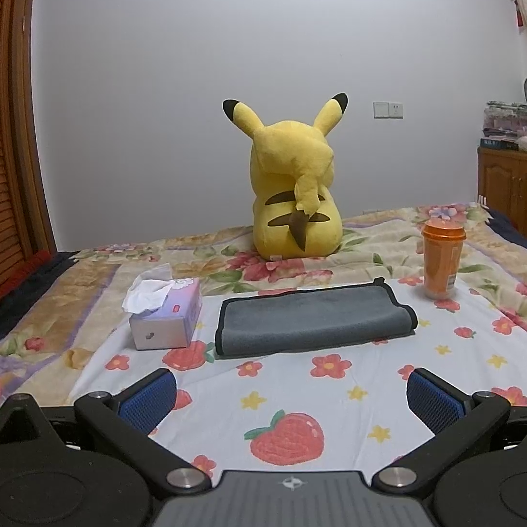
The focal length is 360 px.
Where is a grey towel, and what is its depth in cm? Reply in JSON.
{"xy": [358, 313], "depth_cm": 56.4}
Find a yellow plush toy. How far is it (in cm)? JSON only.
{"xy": [297, 221], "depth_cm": 84.0}
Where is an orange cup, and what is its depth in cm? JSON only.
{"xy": [444, 236], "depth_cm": 56.8}
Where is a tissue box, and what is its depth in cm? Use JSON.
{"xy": [168, 326], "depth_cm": 51.1}
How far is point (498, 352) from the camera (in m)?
0.45
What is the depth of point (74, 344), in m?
0.56
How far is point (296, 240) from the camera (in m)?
0.86
